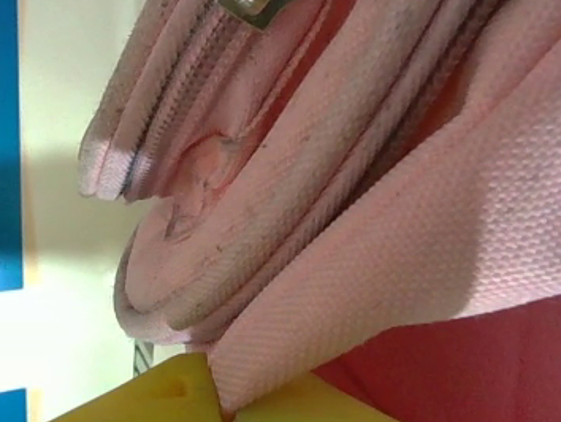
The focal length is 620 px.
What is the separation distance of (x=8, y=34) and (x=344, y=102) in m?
0.535

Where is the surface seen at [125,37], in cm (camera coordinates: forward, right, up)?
(58.1, -14.9, 16.8)

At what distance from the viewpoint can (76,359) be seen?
696 millimetres

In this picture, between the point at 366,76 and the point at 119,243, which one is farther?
the point at 119,243

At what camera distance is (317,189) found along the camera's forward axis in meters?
0.083

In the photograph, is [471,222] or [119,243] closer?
[471,222]

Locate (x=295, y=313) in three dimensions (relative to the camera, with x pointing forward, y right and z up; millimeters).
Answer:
(76, 2, -12)

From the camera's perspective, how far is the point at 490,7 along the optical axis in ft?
0.248

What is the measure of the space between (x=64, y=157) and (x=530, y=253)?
1.907 feet

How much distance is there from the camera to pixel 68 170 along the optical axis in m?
0.605

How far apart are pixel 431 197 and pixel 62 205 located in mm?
595

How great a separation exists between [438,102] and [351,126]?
0.011m

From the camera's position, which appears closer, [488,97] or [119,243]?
[488,97]

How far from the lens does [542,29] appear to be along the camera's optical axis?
0.070m

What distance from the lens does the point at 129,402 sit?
76mm

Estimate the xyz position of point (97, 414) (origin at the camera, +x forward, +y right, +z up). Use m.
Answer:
(0.073, -0.022, -0.024)

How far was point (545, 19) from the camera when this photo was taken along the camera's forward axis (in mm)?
70

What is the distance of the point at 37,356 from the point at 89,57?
33.1cm

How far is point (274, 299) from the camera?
7.8cm

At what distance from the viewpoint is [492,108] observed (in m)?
0.071
